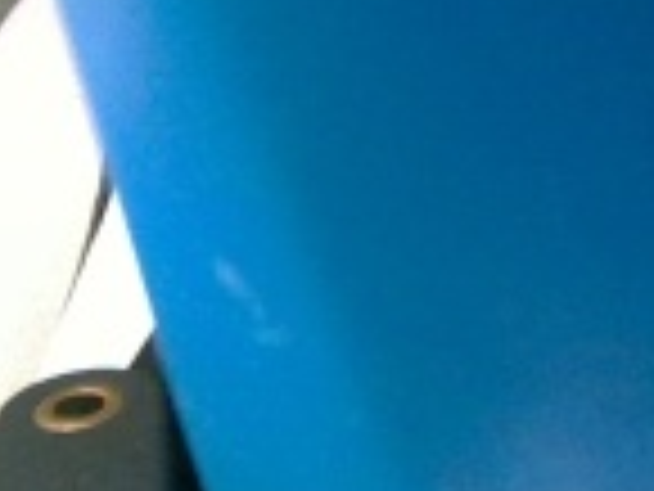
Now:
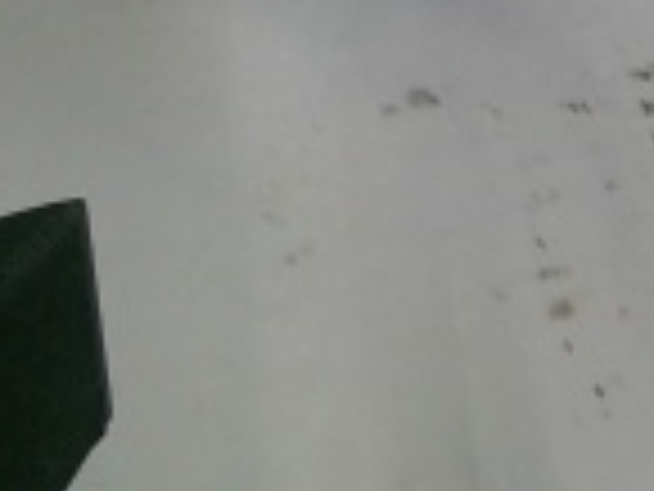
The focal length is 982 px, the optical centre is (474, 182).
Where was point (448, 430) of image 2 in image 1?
out of view
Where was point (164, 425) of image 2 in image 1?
out of view
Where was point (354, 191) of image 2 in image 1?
out of view
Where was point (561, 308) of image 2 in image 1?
out of view
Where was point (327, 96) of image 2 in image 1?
out of view
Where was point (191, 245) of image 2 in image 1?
out of view
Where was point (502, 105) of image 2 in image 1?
out of view
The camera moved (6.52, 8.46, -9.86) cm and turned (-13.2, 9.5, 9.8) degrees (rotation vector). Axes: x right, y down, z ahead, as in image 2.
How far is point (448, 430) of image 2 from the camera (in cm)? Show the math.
In image 1: out of view, so can't triangulate
Estimated depth ≈ 22.3 cm
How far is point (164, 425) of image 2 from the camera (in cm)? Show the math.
In image 1: out of view, so can't triangulate
Estimated depth ≈ 22.3 cm
